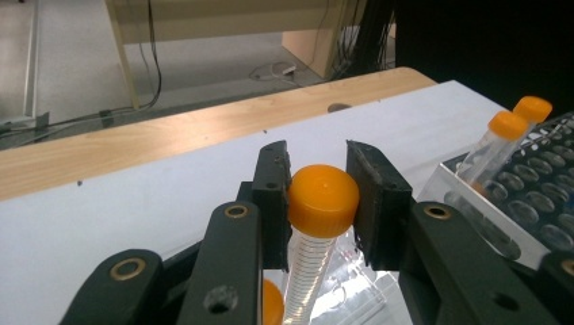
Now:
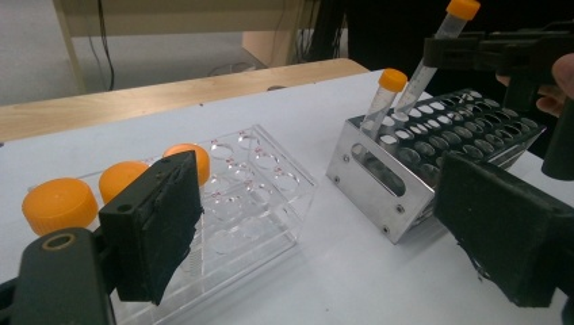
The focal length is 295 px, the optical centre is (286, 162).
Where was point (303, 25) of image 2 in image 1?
[347, 21]
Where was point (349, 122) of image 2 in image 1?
[443, 166]
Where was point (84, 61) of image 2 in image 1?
[133, 65]
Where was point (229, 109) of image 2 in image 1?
[294, 135]
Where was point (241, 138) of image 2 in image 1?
hidden
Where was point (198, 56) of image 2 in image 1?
[239, 56]
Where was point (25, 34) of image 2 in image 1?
[82, 41]
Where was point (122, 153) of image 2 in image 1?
[192, 192]
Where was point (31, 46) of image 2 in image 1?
[88, 52]
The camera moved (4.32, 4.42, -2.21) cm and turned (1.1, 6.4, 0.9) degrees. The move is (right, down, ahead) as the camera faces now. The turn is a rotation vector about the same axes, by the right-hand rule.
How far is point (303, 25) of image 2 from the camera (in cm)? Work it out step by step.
Match in image 1: (347, 21)
Lens distortion: small
Corrected for the turn = (347, 21) rotated by (-1.1, -6.4, -0.9) degrees = (311, 29)
Shift in x = 311 − 303 = 8 px, too small to triangulate
Estimated depth ≈ 174.6 cm
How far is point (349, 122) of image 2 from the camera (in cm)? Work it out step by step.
Match in image 1: (443, 166)
Lens distortion: small
Corrected for the turn = (443, 166) rotated by (-1.1, -6.4, -0.9) degrees = (403, 169)
Shift in x = 403 − 349 = 54 px
Pixels from centre = 403 − 286 = 117 px
Depth = (focal length × move right − pixels from centre × move ahead) ÷ shift = (295 × 4.32 − 117 × (-2.21)) ÷ 54 = (1274.4 − (-258.57)) ÷ 54 = 1532.97 ÷ 54 = 28.4 cm
